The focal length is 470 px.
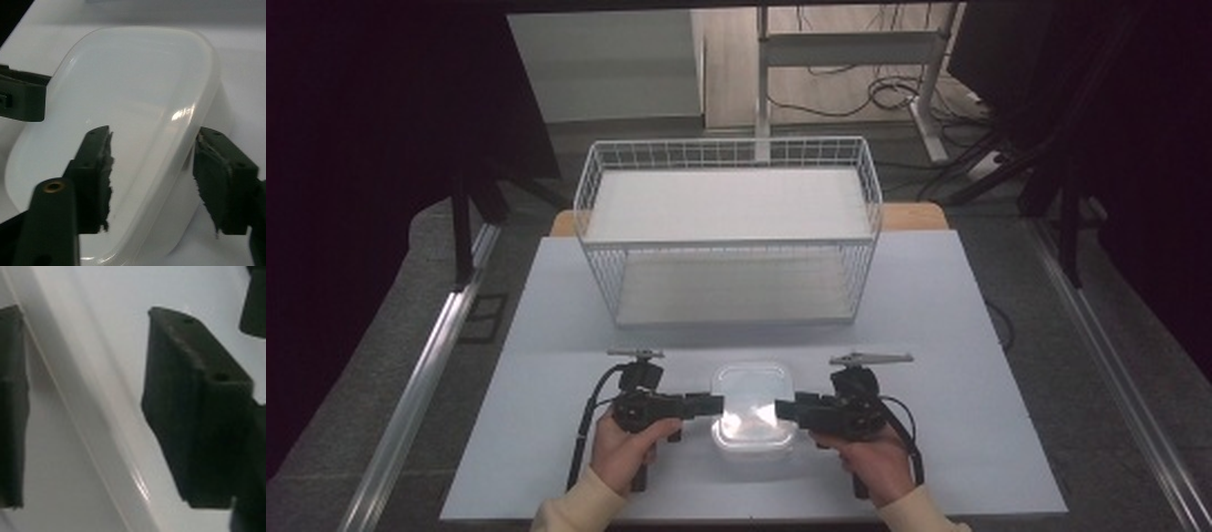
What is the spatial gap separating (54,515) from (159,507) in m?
0.037

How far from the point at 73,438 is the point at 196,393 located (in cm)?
4.8

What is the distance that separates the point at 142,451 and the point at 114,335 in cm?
2.7

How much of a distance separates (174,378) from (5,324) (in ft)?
0.099

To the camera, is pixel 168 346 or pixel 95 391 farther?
pixel 95 391

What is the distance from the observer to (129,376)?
104mm

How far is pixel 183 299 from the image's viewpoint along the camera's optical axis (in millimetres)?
140

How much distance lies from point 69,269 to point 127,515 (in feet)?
0.188

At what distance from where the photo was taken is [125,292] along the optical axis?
117 mm

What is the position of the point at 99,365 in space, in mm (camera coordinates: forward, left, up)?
(103, 8, 7)

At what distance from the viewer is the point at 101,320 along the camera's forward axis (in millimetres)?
108

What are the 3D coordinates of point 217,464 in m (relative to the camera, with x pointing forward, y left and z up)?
(0.070, -0.012, -0.009)

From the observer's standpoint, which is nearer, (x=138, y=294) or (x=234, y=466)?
(x=234, y=466)

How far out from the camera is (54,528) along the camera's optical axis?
0.135 meters

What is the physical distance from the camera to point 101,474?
107mm

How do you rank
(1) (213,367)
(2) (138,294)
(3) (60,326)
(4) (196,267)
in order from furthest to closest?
(4) (196,267)
(2) (138,294)
(3) (60,326)
(1) (213,367)

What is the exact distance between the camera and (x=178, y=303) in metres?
0.137

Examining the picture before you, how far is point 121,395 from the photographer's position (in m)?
0.106

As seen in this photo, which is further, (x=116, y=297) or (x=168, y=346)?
(x=116, y=297)

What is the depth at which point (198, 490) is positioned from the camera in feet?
0.236

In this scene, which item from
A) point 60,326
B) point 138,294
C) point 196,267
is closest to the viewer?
point 60,326

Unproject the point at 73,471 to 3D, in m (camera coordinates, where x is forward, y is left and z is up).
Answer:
(0.115, 0.015, -0.018)

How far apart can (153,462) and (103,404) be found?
0.018m
